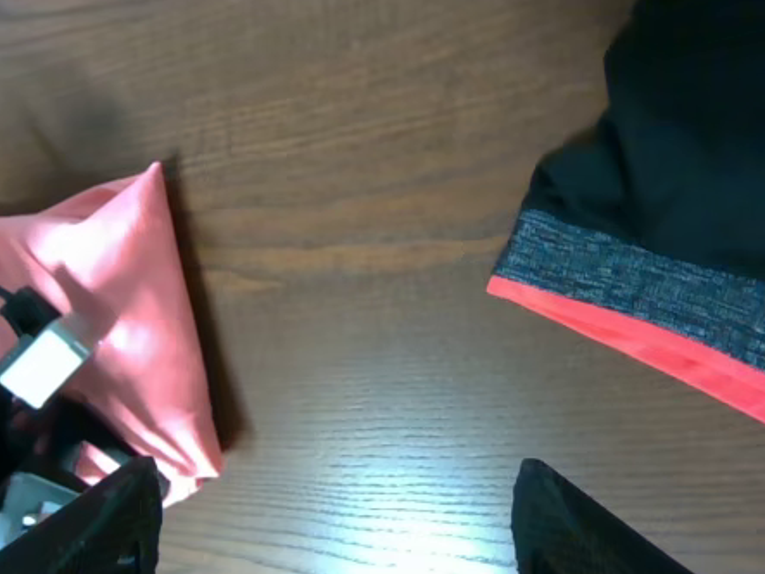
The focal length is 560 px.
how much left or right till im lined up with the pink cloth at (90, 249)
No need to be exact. left: 15 centimeters
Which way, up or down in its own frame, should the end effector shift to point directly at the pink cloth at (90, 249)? down
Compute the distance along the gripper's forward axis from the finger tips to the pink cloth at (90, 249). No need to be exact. 25 centimeters
